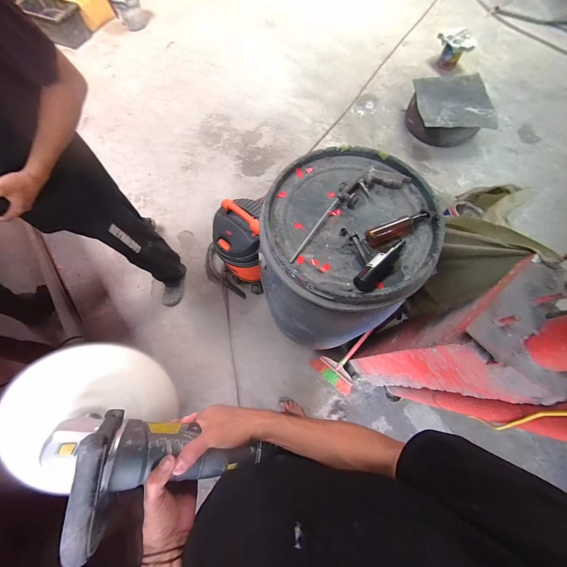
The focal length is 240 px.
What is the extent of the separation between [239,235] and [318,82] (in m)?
1.69

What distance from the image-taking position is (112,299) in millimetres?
1482

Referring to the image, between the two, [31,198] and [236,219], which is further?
[236,219]

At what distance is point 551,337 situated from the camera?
1.265ft

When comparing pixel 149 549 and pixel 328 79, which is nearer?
pixel 149 549

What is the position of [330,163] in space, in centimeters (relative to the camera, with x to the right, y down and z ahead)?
(12.0, -30.9, 62.6)

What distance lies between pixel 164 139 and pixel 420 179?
1.89 m

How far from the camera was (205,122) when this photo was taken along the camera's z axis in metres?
1.84

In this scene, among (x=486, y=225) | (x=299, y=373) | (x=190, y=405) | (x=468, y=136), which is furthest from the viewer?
(x=468, y=136)

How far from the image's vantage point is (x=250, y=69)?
1.94m

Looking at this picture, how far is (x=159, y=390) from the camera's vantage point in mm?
427

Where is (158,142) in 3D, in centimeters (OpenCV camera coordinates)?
(-91.3, -102.7, 177.7)

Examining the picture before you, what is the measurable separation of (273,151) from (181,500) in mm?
1923

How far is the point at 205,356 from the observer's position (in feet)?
4.53

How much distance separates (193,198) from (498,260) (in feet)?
5.60

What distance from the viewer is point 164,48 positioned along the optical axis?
1.97 m

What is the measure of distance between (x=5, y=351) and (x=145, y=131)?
1758 mm

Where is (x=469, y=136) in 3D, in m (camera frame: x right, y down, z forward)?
(1.213, -0.962, 1.593)

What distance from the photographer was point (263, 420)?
404 millimetres

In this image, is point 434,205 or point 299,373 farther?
point 299,373

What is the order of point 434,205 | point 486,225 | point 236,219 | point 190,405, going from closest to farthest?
1. point 434,205
2. point 486,225
3. point 236,219
4. point 190,405

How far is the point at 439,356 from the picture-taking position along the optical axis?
53.6 centimetres

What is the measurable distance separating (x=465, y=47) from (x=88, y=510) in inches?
106.38
